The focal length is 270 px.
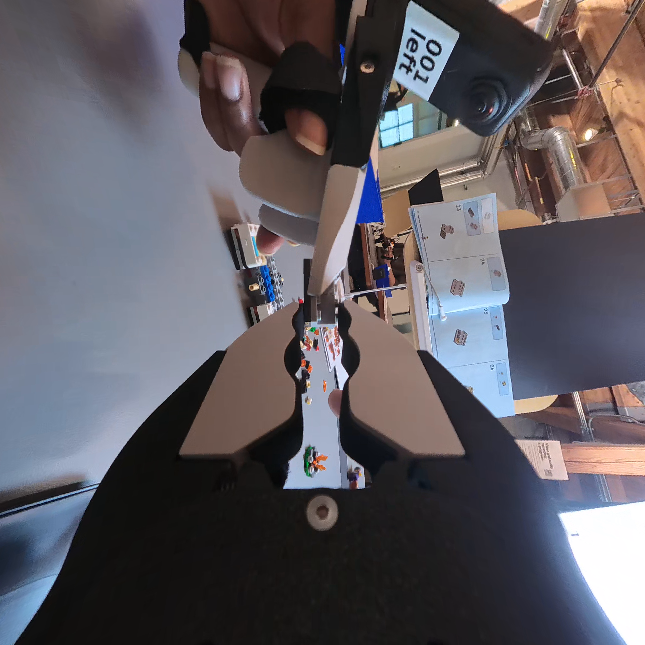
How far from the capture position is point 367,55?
10.5 cm

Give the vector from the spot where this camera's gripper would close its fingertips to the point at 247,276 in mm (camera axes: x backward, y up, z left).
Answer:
(-98, 32, 67)

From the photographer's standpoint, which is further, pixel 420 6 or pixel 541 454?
pixel 541 454

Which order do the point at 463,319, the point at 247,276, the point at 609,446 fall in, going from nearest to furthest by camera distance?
the point at 247,276 < the point at 463,319 < the point at 609,446

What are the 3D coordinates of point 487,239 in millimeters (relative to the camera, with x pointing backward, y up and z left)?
(-437, 134, -266)

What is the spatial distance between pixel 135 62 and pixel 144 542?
229 mm

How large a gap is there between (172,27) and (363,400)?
0.909 ft

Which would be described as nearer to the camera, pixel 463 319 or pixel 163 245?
pixel 163 245

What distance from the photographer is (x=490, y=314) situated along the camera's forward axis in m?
0.447

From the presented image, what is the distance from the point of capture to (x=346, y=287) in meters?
0.658

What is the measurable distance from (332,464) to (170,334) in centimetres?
33.3

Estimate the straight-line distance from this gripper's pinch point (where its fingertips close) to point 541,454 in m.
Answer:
2.923

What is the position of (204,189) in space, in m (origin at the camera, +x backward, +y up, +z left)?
(-0.199, 0.098, 0.087)

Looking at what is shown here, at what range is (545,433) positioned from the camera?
4.283 metres

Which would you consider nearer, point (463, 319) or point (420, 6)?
point (420, 6)

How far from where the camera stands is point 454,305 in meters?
0.434

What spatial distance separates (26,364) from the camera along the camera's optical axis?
0.314 feet

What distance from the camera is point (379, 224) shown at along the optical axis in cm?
227.3

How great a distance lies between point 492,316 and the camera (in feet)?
1.468

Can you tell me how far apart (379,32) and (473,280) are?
0.396 meters

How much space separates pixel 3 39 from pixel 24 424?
0.464 ft

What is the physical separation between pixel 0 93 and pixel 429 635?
191mm

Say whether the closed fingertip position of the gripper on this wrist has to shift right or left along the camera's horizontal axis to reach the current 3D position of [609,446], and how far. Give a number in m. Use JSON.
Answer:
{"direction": "right", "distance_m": 2.199}

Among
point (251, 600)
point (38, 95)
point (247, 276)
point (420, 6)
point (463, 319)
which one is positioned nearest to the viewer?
point (251, 600)

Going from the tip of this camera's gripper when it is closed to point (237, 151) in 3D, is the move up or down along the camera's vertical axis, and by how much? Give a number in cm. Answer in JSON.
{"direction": "up", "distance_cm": 8.8}

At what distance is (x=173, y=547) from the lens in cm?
4.5

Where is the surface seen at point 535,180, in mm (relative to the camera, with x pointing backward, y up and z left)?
(-3838, 2018, -3028)
